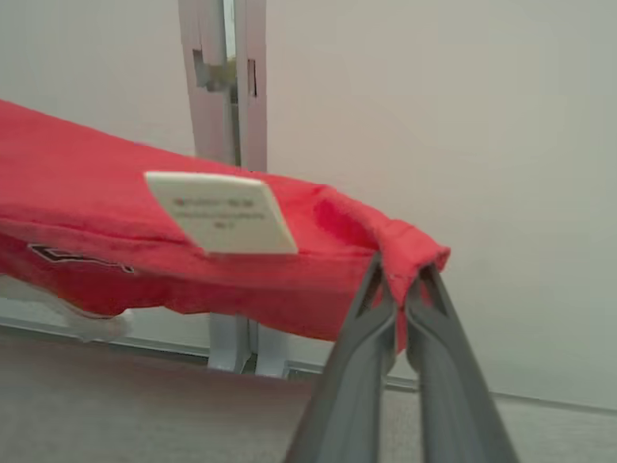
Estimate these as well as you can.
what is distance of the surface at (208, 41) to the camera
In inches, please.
15.7 inches
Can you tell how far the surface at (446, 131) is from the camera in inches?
15.0 inches
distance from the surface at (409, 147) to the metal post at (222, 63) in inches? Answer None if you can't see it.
8.1 inches
